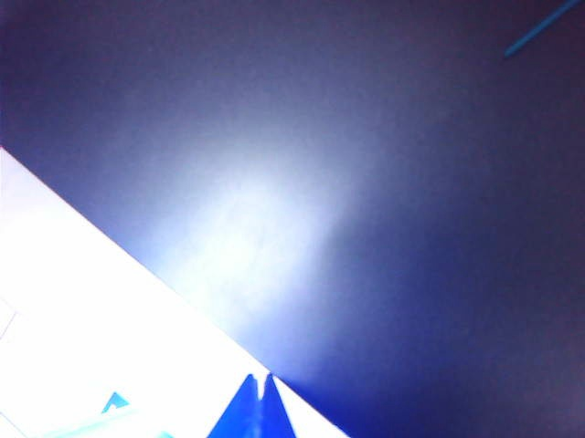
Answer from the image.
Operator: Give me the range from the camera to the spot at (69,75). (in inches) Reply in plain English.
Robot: In this image, the depth of the spot at (69,75) is roughly 4.7 inches.
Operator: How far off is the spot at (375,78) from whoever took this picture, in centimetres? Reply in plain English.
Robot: In this image, the depth of the spot at (375,78) is roughly 9.8 centimetres.
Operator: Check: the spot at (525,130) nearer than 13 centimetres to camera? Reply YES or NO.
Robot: YES
